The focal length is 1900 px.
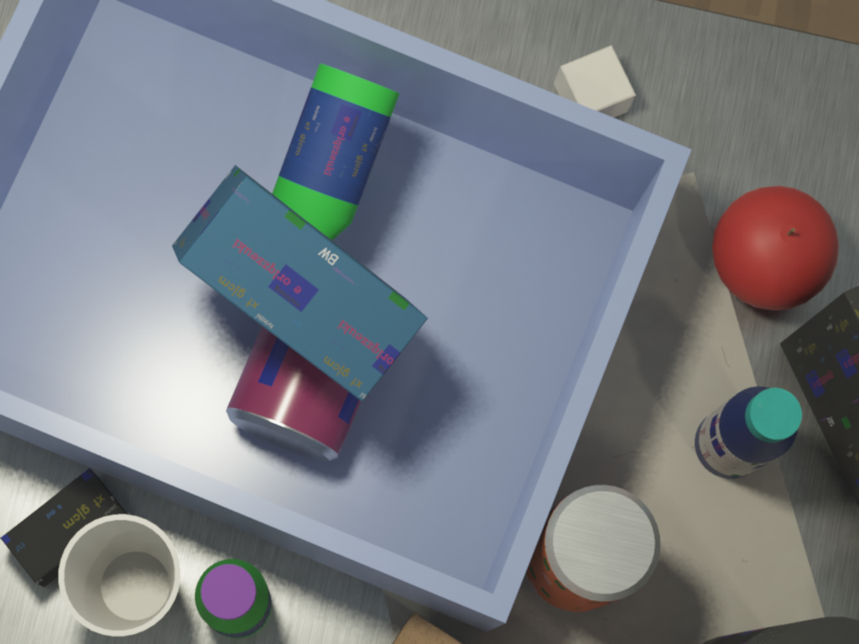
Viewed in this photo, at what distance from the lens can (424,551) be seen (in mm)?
1187

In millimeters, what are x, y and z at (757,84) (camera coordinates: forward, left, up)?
(1265, -218, 158)

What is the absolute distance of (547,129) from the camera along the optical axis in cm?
115.5

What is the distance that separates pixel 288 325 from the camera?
105.2 cm

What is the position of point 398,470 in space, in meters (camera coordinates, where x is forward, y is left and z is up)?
(1.196, 0.020, -0.094)

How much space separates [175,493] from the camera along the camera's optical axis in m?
1.115

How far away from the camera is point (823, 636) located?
94.4 cm

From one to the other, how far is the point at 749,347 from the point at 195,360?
0.356 m

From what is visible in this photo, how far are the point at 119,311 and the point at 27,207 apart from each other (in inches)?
3.57

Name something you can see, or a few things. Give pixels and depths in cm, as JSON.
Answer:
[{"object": "block", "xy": [596, 83], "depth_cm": 122.0}, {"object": "can", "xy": [594, 549], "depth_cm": 107.4}]

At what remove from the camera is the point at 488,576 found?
117.6 centimetres

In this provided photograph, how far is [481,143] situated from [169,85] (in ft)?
0.678

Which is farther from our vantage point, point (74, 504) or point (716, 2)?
point (716, 2)

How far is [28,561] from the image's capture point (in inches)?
44.65

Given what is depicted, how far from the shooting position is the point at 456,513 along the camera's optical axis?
1.193 meters

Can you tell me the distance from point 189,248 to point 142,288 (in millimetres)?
180

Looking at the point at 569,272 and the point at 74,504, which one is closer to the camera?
the point at 74,504

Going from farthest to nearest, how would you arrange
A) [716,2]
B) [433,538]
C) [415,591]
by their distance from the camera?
[716,2], [433,538], [415,591]
